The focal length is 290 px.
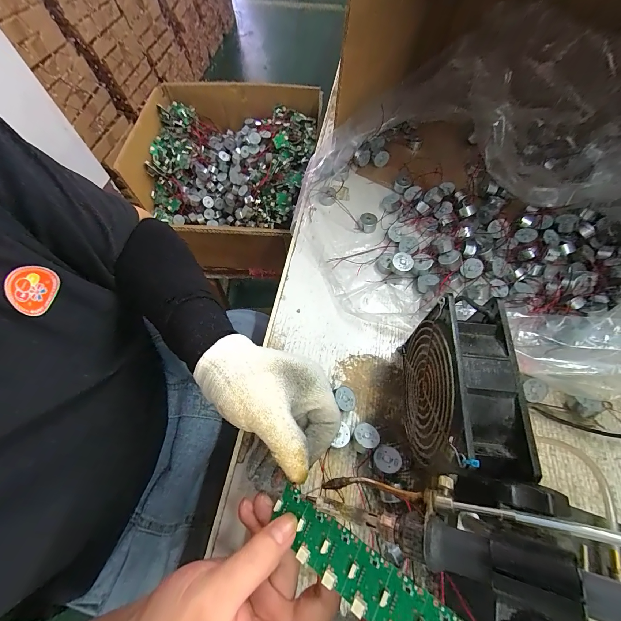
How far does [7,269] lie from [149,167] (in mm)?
466

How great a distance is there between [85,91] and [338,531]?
4.939 feet

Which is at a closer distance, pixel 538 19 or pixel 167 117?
pixel 538 19

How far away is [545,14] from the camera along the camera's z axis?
33.9cm

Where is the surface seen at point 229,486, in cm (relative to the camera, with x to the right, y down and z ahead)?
(-7.2, 15.7, 25.6)

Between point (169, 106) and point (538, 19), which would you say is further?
point (169, 106)

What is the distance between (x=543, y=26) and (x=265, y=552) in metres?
0.61

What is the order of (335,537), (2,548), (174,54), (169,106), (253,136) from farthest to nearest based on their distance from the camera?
(174,54) → (169,106) → (253,136) → (2,548) → (335,537)

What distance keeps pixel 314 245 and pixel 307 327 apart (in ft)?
0.38

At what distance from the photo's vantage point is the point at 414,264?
339 millimetres

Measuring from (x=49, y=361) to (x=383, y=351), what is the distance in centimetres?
30.2

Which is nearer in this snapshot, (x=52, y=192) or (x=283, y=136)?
(x=52, y=192)

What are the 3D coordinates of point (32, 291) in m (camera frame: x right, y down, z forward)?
(-0.219, -0.015, 0.226)

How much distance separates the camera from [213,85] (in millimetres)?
622

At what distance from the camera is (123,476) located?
31.1 centimetres

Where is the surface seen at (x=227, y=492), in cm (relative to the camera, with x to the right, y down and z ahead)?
(-7.3, 16.1, 25.4)

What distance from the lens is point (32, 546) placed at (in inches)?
8.82

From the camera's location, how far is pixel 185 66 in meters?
1.54

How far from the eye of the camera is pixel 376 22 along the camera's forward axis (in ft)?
1.83

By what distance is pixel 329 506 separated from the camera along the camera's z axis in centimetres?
18.0

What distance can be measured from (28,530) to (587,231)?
0.62 m

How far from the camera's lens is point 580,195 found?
326mm

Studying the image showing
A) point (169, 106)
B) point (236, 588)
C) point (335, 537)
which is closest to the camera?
point (236, 588)
